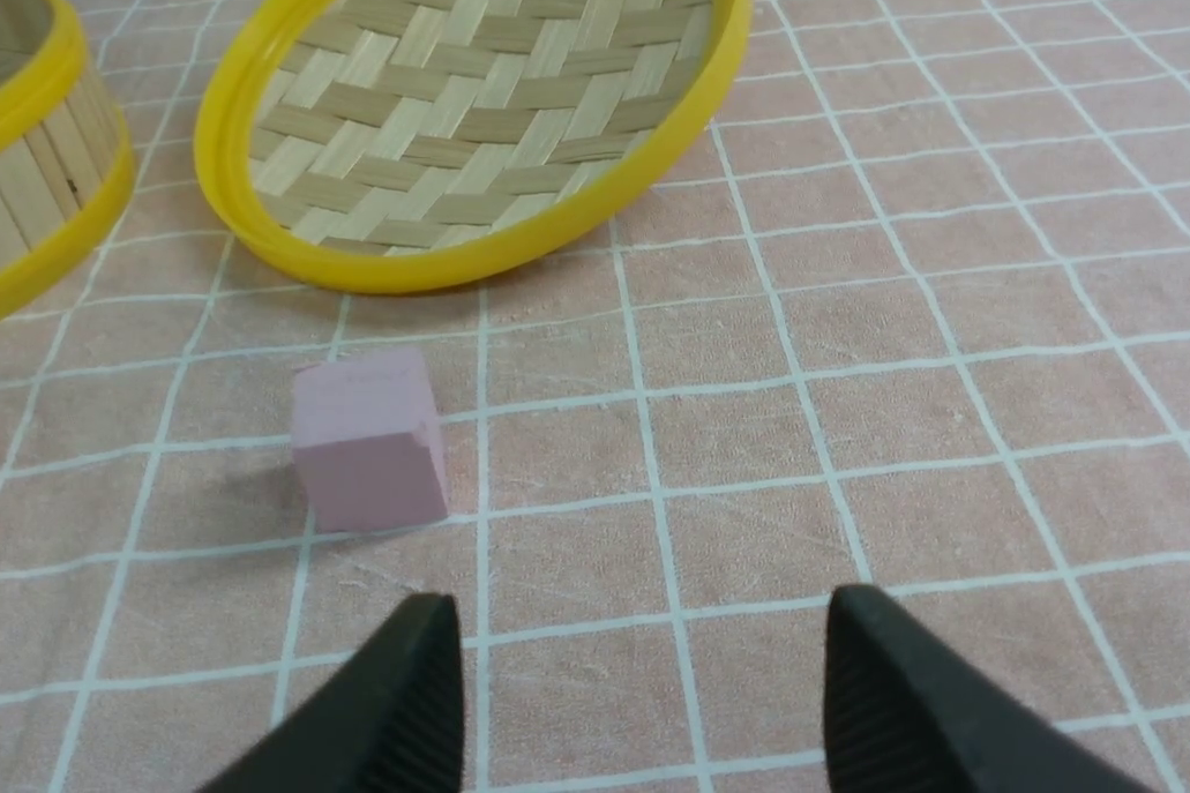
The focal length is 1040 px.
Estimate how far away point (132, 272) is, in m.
0.391
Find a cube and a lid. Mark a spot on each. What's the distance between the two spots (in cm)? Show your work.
Cube: at (369, 440), depth ~ 26.8 cm
Lid: at (483, 89), depth ~ 42.9 cm
Difference across the image ~ 13.7 cm
Depth difference = 42.9 - 26.8 = 16.1 cm
Distance = sqrt(difference across the image**2 + depth difference**2) = sqrt(13.7**2 + 16.1**2) = 21.1 cm
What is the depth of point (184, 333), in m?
0.362
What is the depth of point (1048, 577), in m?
0.260
